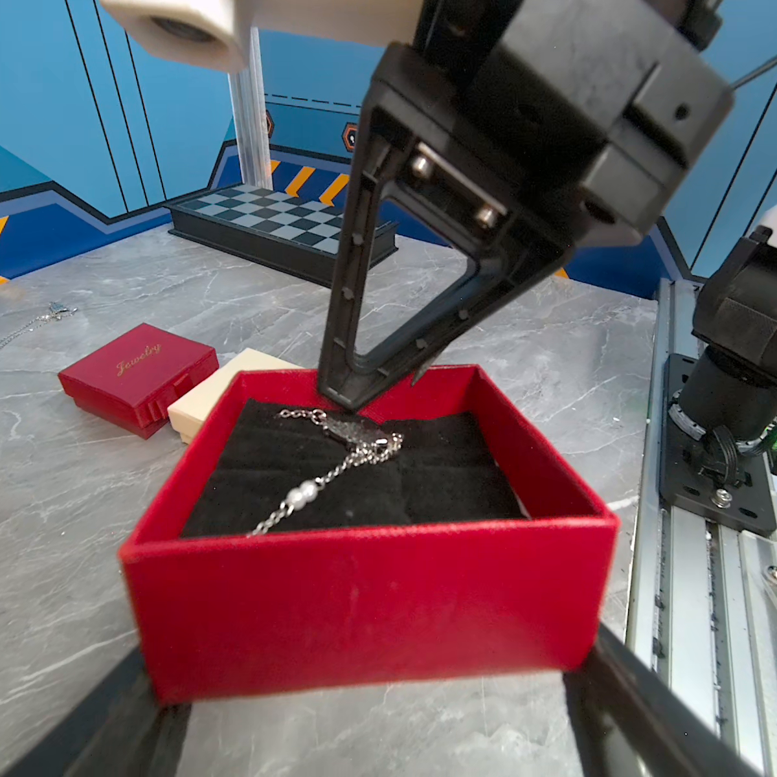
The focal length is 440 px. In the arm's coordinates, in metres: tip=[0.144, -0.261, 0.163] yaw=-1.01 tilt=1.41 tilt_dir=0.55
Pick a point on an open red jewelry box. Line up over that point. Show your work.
Open red jewelry box: at (366, 605)
Spot straight below the gripper: below the image
Offset right in the image ≈ -0.004 m
Offset up in the image ≈ -0.012 m, ignoring height (the point only appears above the landing spot because of the viewpoint)
Image right, in the arm's axes = (cos(yaw), sin(yaw)) = (cos(-1.01), sin(-1.01)) = (0.532, -0.847)
Image up, in the arm's axes = (-sin(yaw), cos(yaw)) = (0.847, 0.532)
Move = offset right × image right + offset up × image up = -0.004 × (0.532, -0.847) + (-0.012) × (0.847, 0.532) = (-0.012, -0.003) m
Target = tip + move = (0.144, -0.261) + (-0.012, -0.003) = (0.132, -0.264) m
Distance to move = √((-0.012)² + (-0.003)²) = 0.012 m
Lined up to begin with (within 0.02 m)? 0.012 < 0.02, so yes
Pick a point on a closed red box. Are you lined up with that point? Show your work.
Closed red box: at (139, 372)
Spot straight below the gripper: below the image
Offset right in the image ≈ -0.187 m
Offset up in the image ≈ 0.237 m
Image right, in the arm's axes = (cos(yaw), sin(yaw)) = (cos(-1.01), sin(-1.01)) = (0.532, -0.847)
Image up, in the arm's axes = (-sin(yaw), cos(yaw)) = (0.847, 0.532)
Move = offset right × image right + offset up × image up = -0.187 × (0.532, -0.847) + 0.237 × (0.847, 0.532) = (0.101, 0.284) m
Target = tip + move = (0.144, -0.261) + (0.101, 0.284) = (0.245, 0.023) m
Distance to move = √(0.101² + 0.284²) = 0.301 m
Lined up (within 0.02 m)? 0.301 ≥ 0.02, so no
